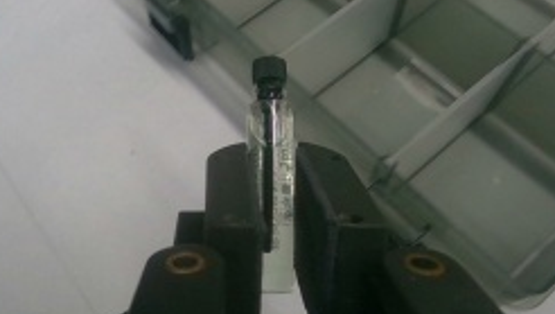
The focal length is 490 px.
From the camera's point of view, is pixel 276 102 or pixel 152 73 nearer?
pixel 276 102

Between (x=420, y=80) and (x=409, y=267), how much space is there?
5.66 inches

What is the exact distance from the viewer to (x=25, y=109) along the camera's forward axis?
0.656 feet

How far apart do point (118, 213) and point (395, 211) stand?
0.100 m

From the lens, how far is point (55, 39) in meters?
0.216

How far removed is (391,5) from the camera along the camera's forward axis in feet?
0.616

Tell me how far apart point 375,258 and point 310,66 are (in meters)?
0.112

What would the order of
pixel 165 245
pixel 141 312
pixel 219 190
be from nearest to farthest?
pixel 141 312 < pixel 219 190 < pixel 165 245

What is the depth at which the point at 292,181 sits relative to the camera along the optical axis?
0.314ft

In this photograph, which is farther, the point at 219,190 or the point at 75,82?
the point at 75,82

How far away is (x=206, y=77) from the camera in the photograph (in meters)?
0.206

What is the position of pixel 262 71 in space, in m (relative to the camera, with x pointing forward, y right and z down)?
(0.100, -0.003, -0.017)

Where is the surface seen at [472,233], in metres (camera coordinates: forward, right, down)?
(0.176, 0.067, 0.026)

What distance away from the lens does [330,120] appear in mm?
150

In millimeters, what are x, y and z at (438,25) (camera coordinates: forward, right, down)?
(186, 58, -48)

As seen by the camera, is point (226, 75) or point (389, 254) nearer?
point (389, 254)

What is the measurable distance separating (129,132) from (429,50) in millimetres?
123

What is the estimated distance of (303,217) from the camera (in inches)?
3.56

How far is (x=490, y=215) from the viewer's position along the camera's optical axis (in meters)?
0.179

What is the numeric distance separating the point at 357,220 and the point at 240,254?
0.019 meters

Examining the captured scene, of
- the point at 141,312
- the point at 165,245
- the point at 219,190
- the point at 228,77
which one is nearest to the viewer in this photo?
the point at 141,312

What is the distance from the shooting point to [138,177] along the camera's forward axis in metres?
0.187
